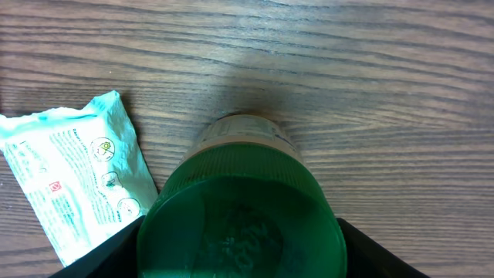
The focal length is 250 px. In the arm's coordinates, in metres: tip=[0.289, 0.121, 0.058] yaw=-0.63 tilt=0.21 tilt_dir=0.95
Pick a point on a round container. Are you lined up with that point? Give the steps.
Round container: at (241, 222)
Going straight down, the gripper lands at: (244, 229)
Gap right in the image ≈ -0.001 m
Gap up in the image ≈ 0.014 m
Image right, in the arm's axes = (cos(yaw), sin(yaw)) = (cos(-0.63), sin(-0.63)) = (0.808, -0.589)
Image up, in the arm's axes = (-sin(yaw), cos(yaw)) = (0.589, 0.808)
Move = gap right × image right + gap up × image up = -0.001 × (0.808, -0.589) + 0.014 × (0.589, 0.808) = (0.007, 0.012) m
Goal = tip + move = (0.289, 0.121) + (0.007, 0.012) = (0.296, 0.133) m
Distance to move = √(0.007² + 0.012²) = 0.014 m
Lined up (within 0.02 m)? 0.014 < 0.02, so yes
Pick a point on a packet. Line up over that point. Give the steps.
Packet: at (71, 150)
Going straight down, the gripper lands at: (244, 229)
Gap right in the image ≈ -0.093 m
Gap up in the image ≈ 0.019 m
Image right, in the arm's axes = (cos(yaw), sin(yaw)) = (cos(-0.63), sin(-0.63)) = (0.808, -0.589)
Image up, in the arm's axes = (-sin(yaw), cos(yaw)) = (0.589, 0.808)
Move = gap right × image right + gap up × image up = -0.093 × (0.808, -0.589) + 0.019 × (0.589, 0.808) = (-0.064, 0.070) m
Goal = tip + move = (0.289, 0.121) + (-0.064, 0.070) = (0.225, 0.191) m
Distance to move = √((-0.064)² + 0.070²) = 0.095 m
Lined up already (within 0.02 m)? 0.095 ≥ 0.02, so no
